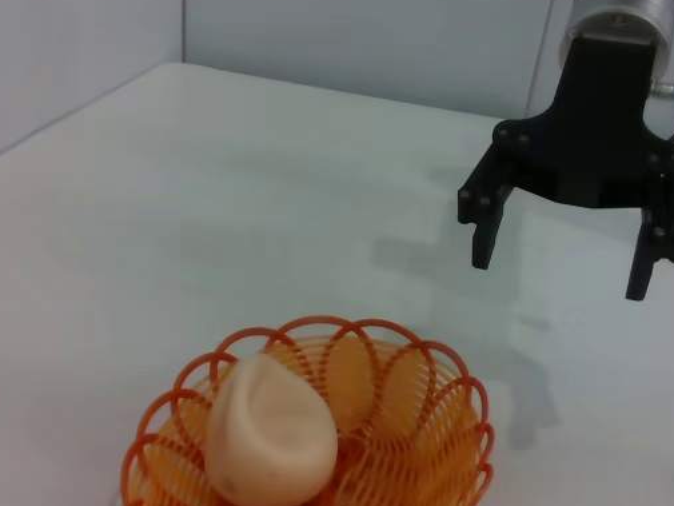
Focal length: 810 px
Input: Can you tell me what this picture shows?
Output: A black gripper is near a white surface where a woven basket holds a pale, rounded object with a slightly pointed top.
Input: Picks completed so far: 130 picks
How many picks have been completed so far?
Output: 130 picks
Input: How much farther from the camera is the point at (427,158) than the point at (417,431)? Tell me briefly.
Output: Behind the point at (417,431), at a greater camera distance, sits the point at (427,158), by 35.6cm.
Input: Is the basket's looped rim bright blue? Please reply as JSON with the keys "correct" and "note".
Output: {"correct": false, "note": "The looped rim is orange, not bright blue."}
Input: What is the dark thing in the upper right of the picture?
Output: A black robotic gripper
